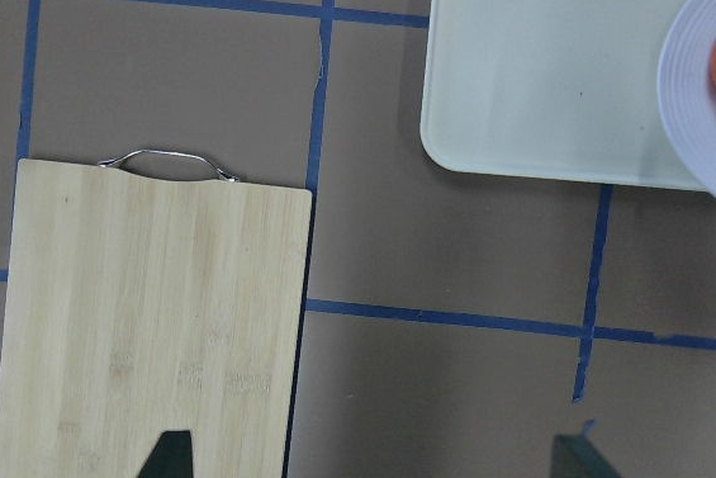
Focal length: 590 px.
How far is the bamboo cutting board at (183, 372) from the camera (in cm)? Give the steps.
True size ≈ 23.7 cm
Edges: (1, 355), (290, 383)
Size in the image = √((290 − 1)² + (383 − 355)²) = 290 px
Depth = focal length × true size ÷ size in the image = 590 × 23.7 ÷ 290 = 48.2 cm
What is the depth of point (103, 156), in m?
0.48
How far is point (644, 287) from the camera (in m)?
0.48
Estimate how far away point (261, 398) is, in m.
0.48
